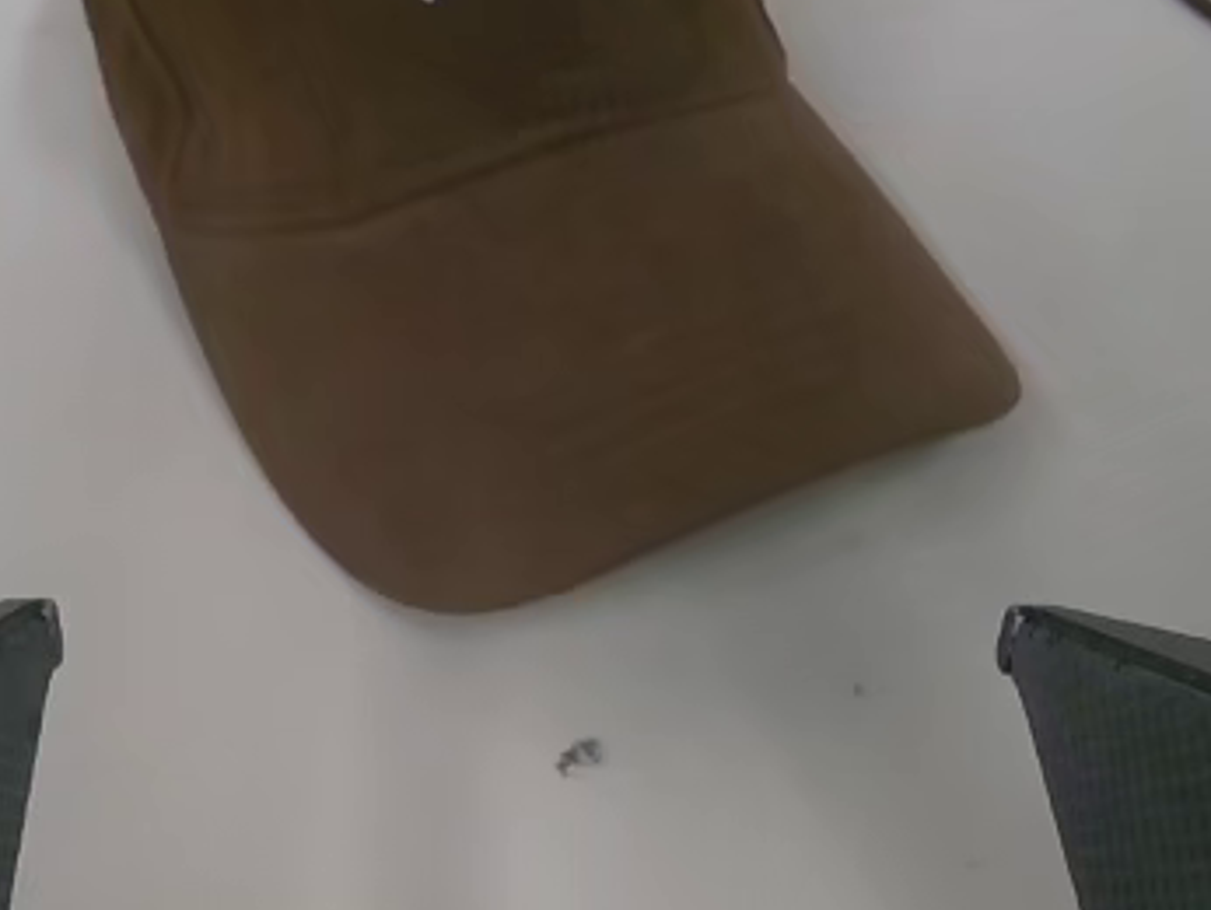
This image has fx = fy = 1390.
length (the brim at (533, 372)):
14.8 cm
